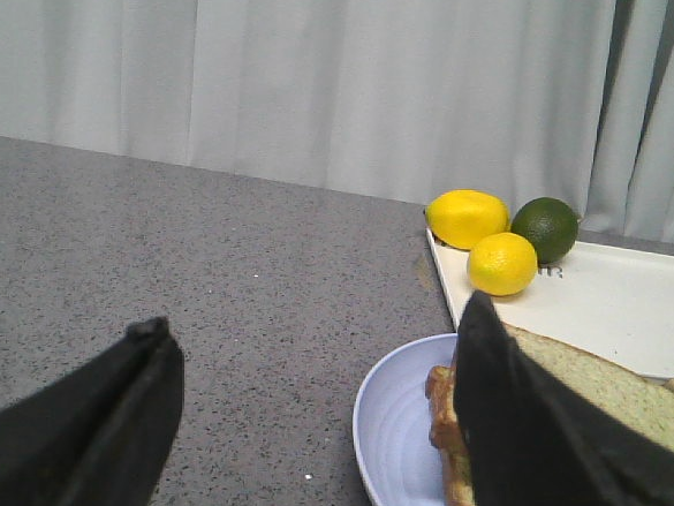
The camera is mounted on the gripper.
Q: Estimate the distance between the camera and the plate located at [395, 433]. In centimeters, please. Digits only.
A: 33.5
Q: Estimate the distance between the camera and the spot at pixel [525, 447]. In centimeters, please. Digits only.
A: 8.7
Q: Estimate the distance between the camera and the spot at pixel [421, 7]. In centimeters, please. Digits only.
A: 65.7
